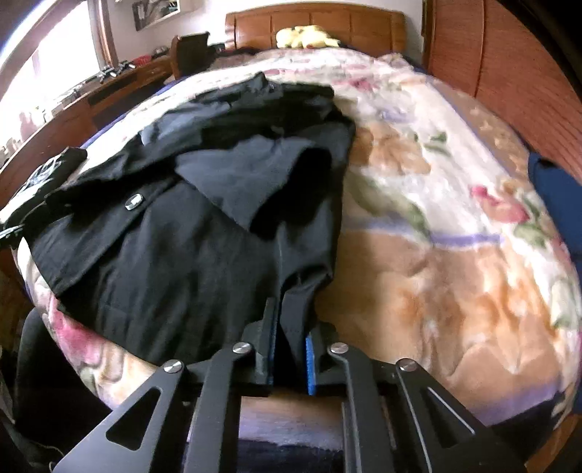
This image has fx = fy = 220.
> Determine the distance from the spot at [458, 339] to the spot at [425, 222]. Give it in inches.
Straight line: 4.3 inches.
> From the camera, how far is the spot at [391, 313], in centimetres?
It's 11.9 centimetres away.
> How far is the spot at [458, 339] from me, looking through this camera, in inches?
Roughly 4.1 inches.
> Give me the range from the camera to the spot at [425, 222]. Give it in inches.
The spot at [425, 222] sits about 6.9 inches away.
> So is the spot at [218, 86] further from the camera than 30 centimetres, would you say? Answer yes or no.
yes
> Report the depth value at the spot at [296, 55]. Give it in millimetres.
1023 millimetres, roughly.
